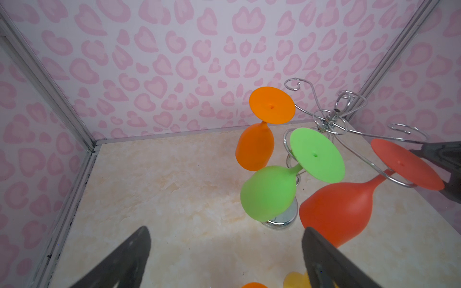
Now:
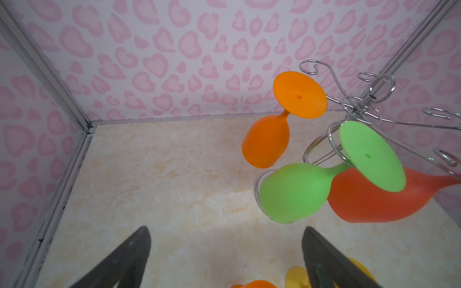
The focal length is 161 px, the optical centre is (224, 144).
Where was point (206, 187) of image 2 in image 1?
[205, 199]
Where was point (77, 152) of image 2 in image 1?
[83, 170]
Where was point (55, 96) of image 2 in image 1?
[64, 119]
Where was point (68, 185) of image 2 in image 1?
[75, 202]
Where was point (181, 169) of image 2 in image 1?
[181, 182]
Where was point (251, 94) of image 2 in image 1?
[246, 108]
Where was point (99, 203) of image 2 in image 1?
[104, 217]
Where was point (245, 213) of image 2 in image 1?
[243, 221]
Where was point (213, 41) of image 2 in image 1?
[207, 63]
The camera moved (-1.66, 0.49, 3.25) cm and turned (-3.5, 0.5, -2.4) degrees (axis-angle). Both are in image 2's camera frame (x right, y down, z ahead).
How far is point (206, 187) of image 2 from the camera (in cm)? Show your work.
Same point in image 1: (205, 199)
Lens distortion: small
With the camera's turn undone = (205, 199) rotated by (3.5, -0.5, 2.4) degrees = (202, 187)
Parallax in x = 202 - 206 = -4 px, too small to triangulate
Depth by eye ≈ 48.2 cm
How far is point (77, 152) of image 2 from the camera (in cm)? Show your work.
Same point in image 1: (83, 170)
Lens distortion: small
With the camera's turn undone = (83, 170) rotated by (3.5, -0.5, 2.4) degrees = (81, 154)
Parallax in x = 81 - 77 = 4 px, too small to triangulate
Depth by eye ≈ 54.8 cm
